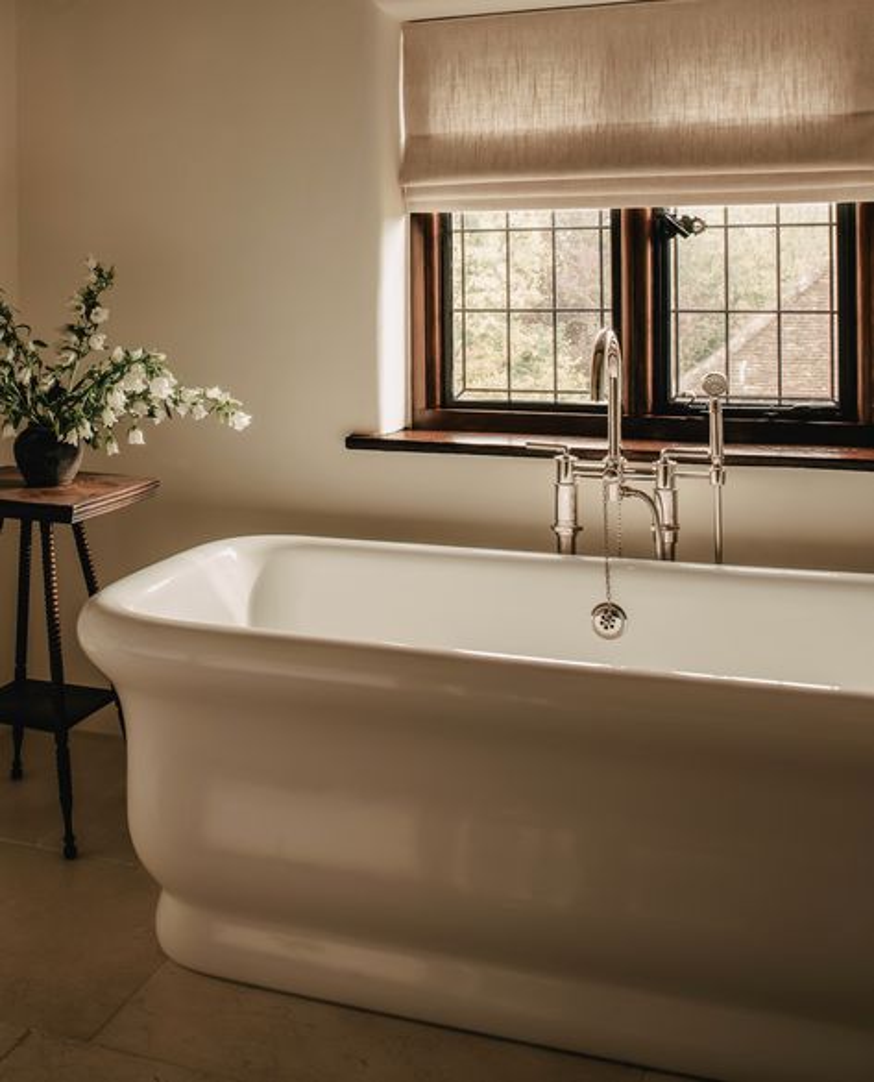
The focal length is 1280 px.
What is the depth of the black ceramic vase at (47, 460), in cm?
293.2
